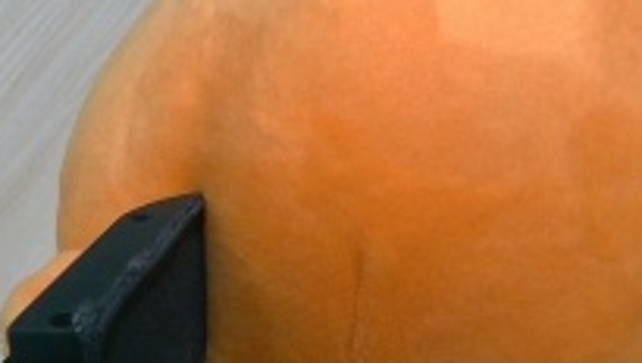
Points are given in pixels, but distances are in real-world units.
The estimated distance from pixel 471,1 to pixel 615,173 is 1in.
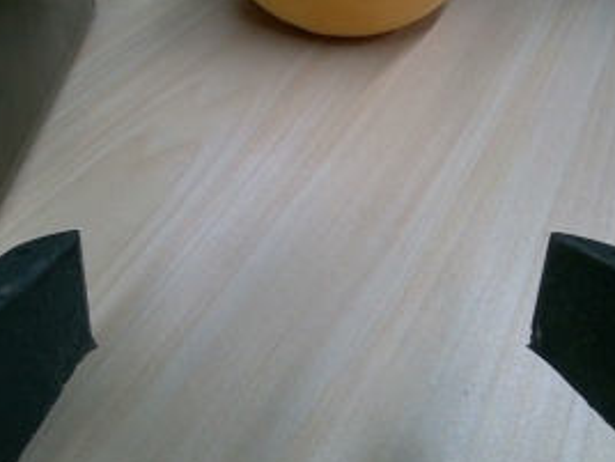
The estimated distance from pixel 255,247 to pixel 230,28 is 5in.
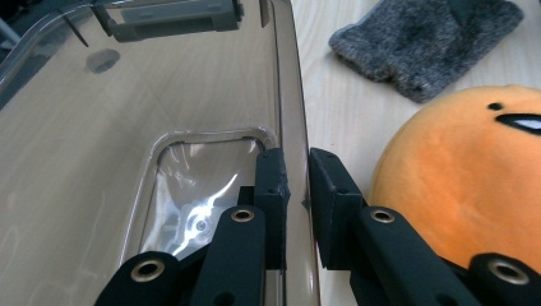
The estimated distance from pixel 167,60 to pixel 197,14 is 2in.
